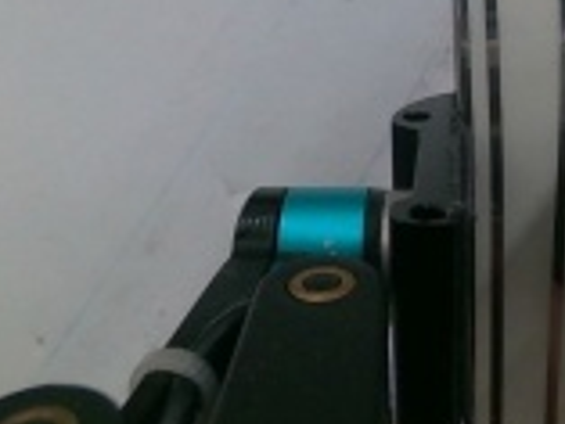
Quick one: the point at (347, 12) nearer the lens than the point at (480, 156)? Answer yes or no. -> no
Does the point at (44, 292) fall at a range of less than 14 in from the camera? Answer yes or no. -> yes
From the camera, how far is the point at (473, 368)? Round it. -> About 4 in from the camera.
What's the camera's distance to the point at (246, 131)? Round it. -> Maybe 7 in.
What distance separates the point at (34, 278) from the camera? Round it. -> Approximately 7 in.
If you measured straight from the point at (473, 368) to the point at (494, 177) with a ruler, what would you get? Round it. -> Roughly 1 in.
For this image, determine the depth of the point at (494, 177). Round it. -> Looks like 3 in.
